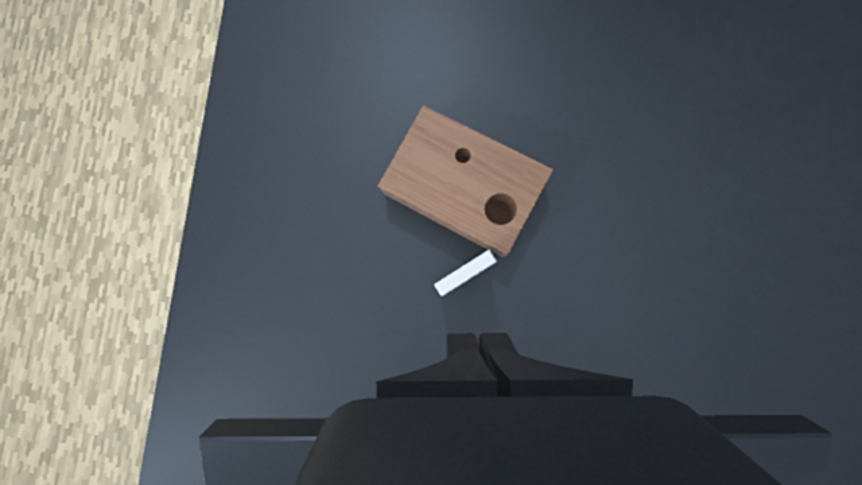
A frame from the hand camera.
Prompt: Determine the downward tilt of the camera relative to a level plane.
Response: 83 deg.

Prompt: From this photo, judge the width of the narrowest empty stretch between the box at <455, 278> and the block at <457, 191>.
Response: 0.5 cm.

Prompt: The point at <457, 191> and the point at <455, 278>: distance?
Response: 6.3 cm.

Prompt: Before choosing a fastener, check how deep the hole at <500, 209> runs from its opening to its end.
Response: 2.2 cm.

